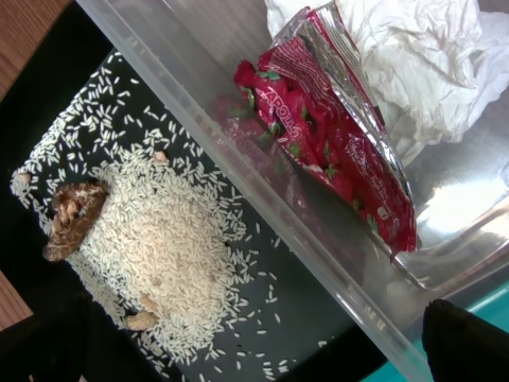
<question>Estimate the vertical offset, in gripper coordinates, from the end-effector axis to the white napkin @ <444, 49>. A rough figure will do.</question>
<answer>up 6 centimeters</answer>
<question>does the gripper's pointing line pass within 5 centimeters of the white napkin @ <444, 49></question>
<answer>no</answer>
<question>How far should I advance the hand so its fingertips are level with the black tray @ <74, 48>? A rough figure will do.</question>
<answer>17 centimeters</answer>
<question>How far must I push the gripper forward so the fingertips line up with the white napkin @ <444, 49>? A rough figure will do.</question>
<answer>10 centimeters</answer>
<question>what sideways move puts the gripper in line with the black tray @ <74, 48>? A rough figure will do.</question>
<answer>left 12 centimeters</answer>
